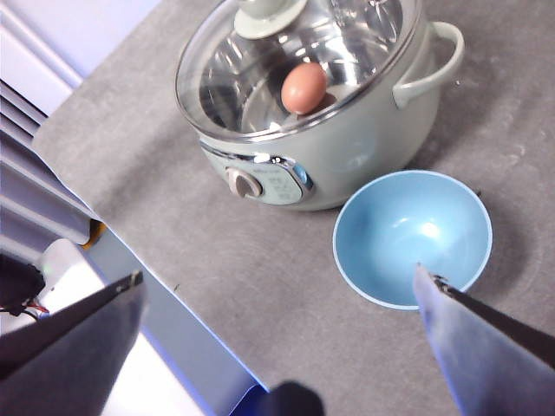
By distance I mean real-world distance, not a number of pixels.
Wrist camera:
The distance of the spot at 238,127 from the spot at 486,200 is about 10.6 inches.
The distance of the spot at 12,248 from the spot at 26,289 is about 43.7 inches.
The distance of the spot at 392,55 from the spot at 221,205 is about 10.6 inches.
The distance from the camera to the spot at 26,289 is 20.7 inches.
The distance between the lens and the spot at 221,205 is 19.0 inches.
